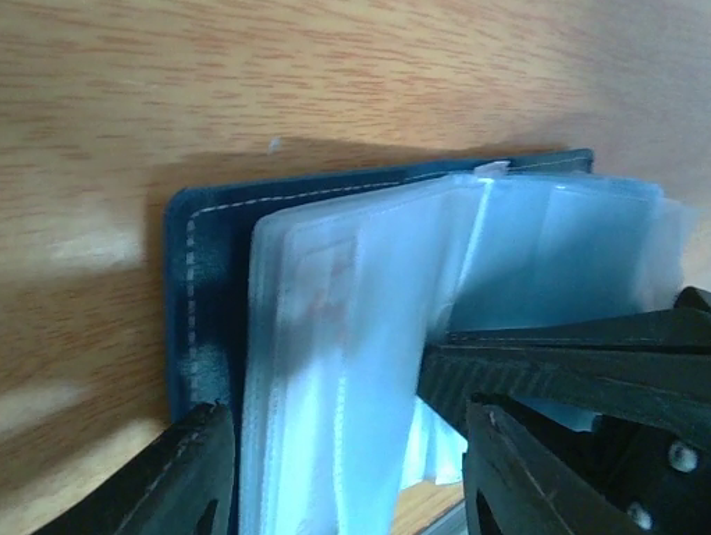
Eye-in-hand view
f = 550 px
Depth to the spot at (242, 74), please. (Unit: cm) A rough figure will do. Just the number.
9
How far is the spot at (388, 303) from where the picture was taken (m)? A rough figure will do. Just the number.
0.13
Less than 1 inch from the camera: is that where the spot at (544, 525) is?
No.
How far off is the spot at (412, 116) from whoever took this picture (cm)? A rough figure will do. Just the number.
13
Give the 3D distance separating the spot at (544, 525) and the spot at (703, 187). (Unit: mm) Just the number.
348
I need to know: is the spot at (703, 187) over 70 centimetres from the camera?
No.
